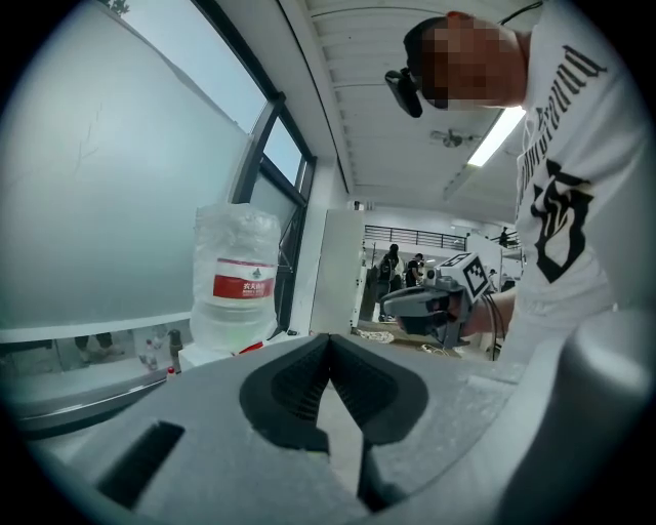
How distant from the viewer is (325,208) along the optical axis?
175.5 centimetres

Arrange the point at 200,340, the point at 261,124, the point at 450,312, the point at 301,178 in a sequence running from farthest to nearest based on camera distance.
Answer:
the point at 301,178 → the point at 261,124 → the point at 200,340 → the point at 450,312

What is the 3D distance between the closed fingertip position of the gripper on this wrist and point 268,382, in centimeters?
6.9

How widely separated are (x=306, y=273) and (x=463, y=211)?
3258 millimetres

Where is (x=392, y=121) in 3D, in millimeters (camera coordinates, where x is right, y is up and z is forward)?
(735, 1567, 1334)

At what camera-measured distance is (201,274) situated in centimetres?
34.8

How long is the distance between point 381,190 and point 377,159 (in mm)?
883

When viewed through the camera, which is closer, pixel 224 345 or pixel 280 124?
pixel 224 345

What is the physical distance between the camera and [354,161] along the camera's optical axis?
221.8cm

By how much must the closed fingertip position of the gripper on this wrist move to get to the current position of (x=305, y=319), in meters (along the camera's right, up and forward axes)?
(-0.249, -0.629, 1.572)

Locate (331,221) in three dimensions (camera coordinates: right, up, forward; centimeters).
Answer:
(4.9, 42.3, 171.7)

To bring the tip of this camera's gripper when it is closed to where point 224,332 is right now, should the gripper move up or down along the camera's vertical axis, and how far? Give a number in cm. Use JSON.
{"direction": "down", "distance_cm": 15.1}

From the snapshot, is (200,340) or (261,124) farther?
(261,124)

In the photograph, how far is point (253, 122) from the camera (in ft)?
2.89

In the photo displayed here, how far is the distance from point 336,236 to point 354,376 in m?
1.65

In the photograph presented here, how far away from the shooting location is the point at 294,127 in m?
1.34

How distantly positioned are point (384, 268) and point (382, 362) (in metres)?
2.91

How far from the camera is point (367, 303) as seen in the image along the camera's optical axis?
3192 mm

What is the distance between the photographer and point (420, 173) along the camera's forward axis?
2.14 metres

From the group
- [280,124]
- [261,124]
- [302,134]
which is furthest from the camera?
[302,134]

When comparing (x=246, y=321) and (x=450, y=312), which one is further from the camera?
(x=246, y=321)

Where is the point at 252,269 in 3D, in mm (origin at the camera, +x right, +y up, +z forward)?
(-203, -27, 398)

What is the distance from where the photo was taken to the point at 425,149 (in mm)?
1597

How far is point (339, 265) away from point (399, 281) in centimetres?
175.4

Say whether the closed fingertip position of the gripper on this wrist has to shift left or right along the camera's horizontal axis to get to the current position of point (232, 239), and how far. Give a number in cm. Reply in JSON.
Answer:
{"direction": "left", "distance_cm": 25.4}

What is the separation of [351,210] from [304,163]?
36.25 inches

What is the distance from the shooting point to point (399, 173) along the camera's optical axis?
229.6cm
